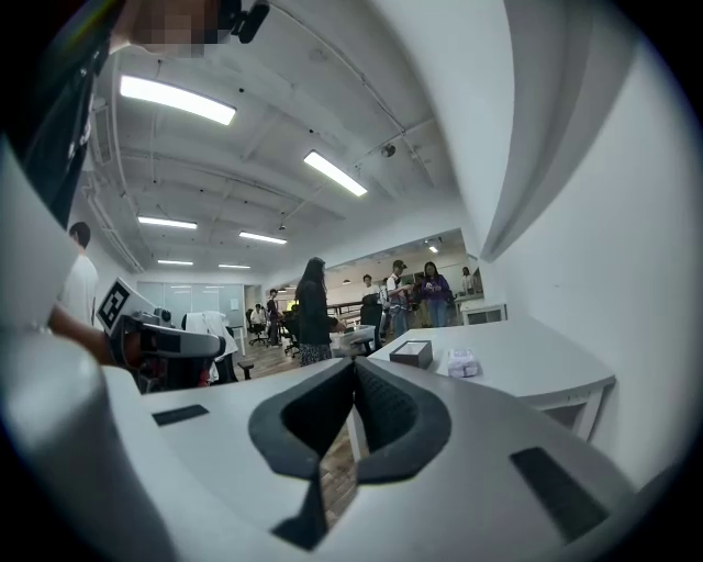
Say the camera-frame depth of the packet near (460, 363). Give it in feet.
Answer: 1.6
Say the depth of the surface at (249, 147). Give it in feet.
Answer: 6.3
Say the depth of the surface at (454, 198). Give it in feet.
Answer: 9.3
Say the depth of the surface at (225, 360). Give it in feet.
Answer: 3.6
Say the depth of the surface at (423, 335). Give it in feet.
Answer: 3.9
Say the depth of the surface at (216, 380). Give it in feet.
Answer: 3.3
